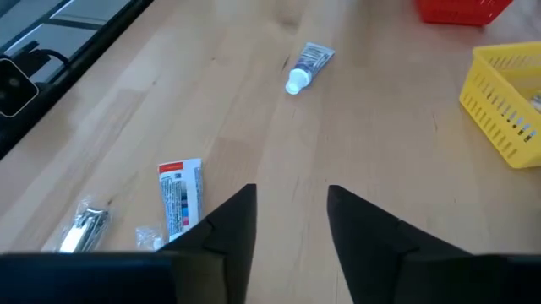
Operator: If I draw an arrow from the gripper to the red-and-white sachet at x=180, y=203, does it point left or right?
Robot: Left
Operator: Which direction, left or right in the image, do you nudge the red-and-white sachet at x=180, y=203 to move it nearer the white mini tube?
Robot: Right
